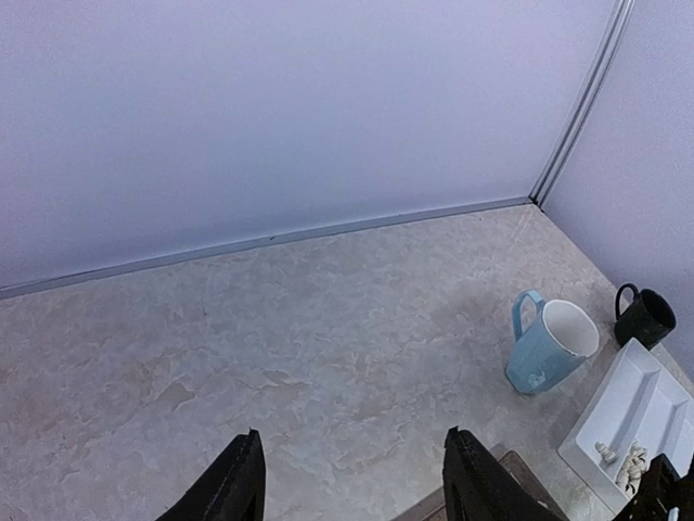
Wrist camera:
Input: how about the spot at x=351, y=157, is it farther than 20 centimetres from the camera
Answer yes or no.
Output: yes
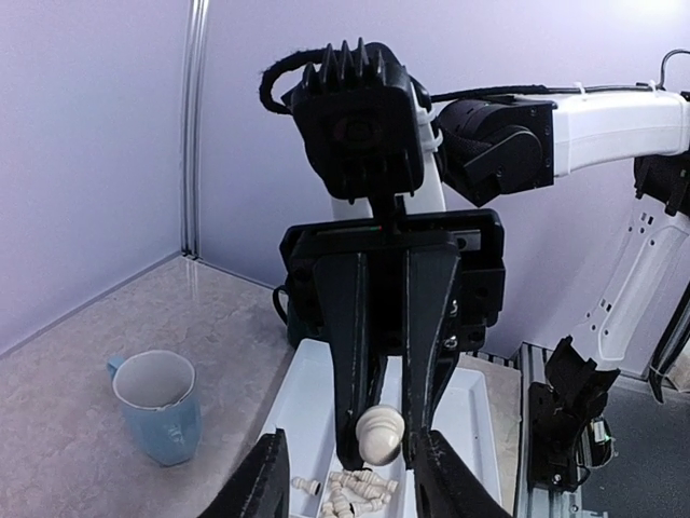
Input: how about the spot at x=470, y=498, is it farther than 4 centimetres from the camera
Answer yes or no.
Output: yes
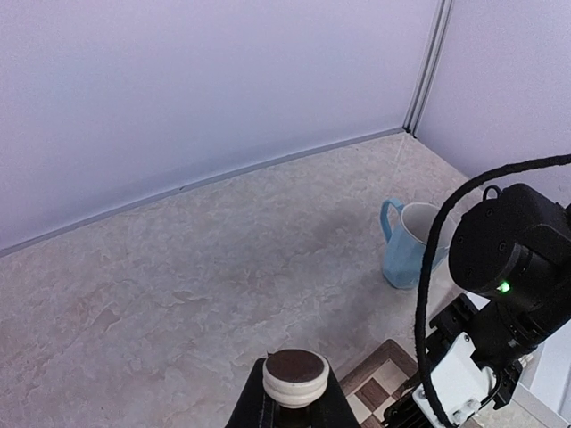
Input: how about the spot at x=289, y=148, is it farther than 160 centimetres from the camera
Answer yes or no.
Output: no
